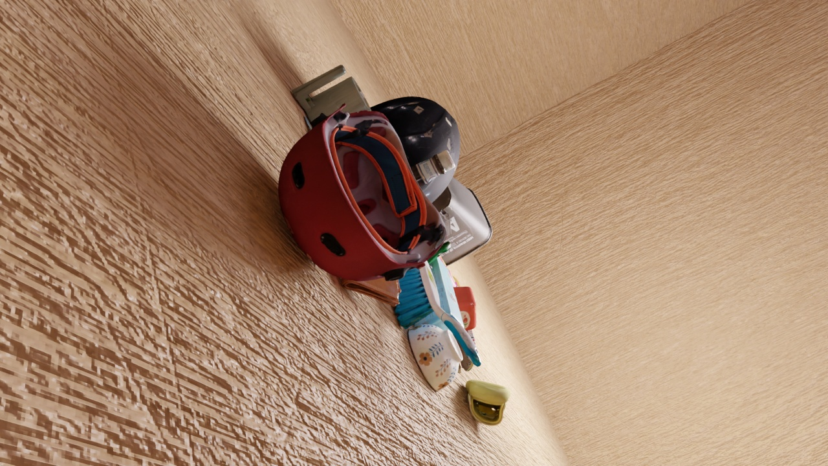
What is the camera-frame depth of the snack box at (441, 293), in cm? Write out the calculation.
Edge pixels: (435, 258), (463, 332)
Physical size parallel to the image plane ≈ 14.9 cm
Size in the image = √((463 − 435)² + (332 − 258)²) = 79 px
Focal length ≈ 590 px
Depth = focal length × physical size / size in the image = 590 × 14.9 / 79 = 111.3 cm
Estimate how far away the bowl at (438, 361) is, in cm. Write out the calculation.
Edge pixels: (412, 326), (443, 388)
Physical size parallel to the image plane ≈ 11.5 cm
Size in the image = √((443 − 412)² + (388 − 326)²) = 69 px
Depth = focal length × physical size / size in the image = 590 × 11.5 / 69 = 98.3 cm
